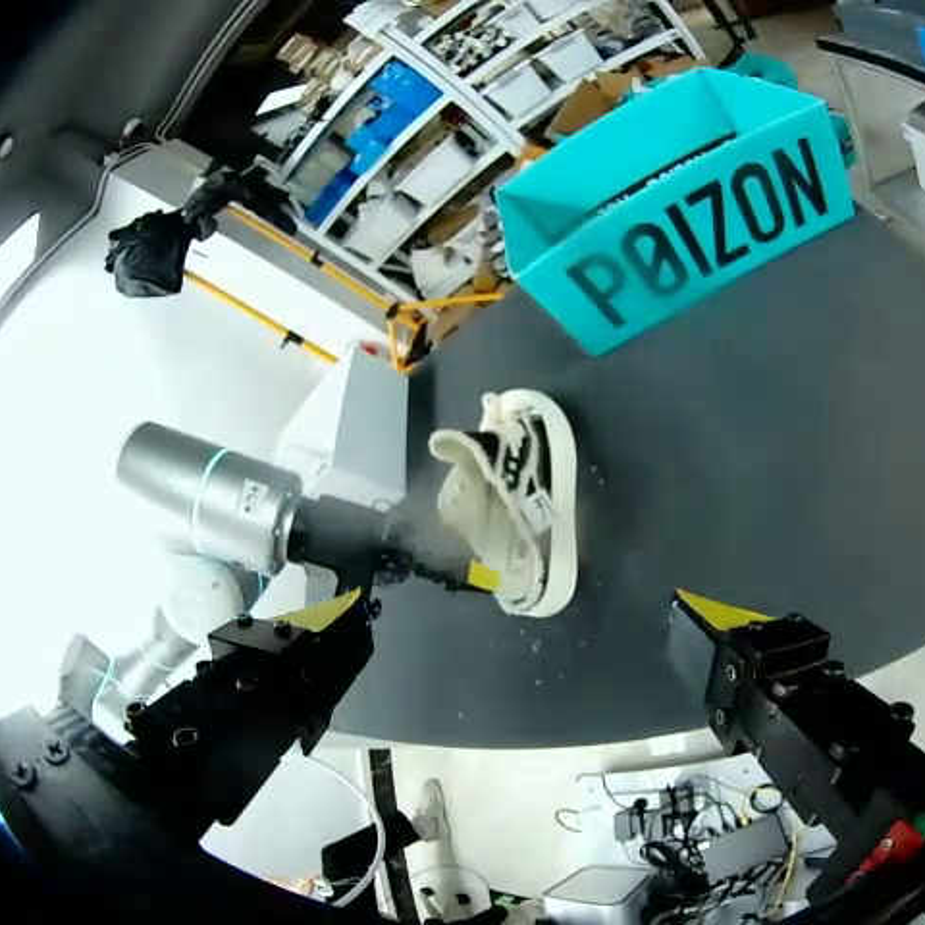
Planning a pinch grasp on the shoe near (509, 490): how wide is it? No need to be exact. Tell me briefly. For the shoe near (509, 490), the width is 14cm.
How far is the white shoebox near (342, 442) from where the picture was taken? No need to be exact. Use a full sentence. The white shoebox near (342, 442) lies at roughly 59cm from the camera.
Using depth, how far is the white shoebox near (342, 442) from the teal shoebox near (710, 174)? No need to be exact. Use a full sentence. A string stretched from the white shoebox near (342, 442) to the teal shoebox near (710, 174) would measure 60cm.
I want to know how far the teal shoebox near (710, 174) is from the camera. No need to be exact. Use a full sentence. The distance between the lens and the teal shoebox near (710, 174) is 28cm.
